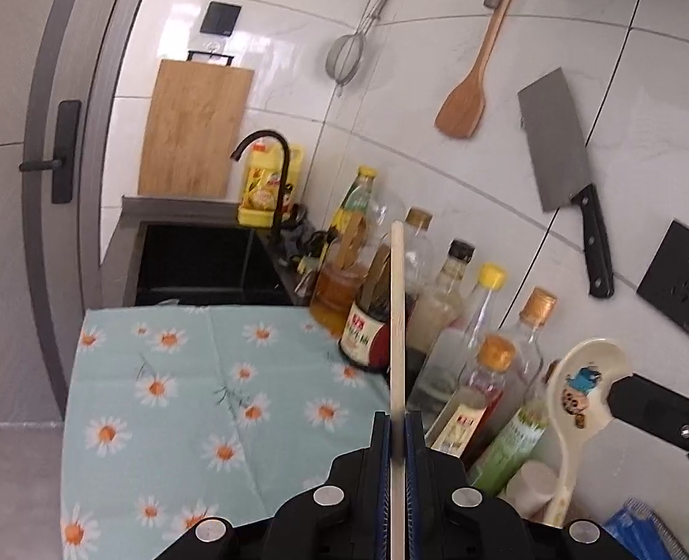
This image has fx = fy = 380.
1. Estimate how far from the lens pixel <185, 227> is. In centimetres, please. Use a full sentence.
The picture puts pixel <185, 227> at a depth of 94.3 cm.
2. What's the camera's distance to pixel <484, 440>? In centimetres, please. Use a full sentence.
Looking through the camera, pixel <484, 440> is about 41.6 cm away.
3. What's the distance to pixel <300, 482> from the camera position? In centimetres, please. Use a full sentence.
From the lens, pixel <300, 482> is about 37.6 cm away.
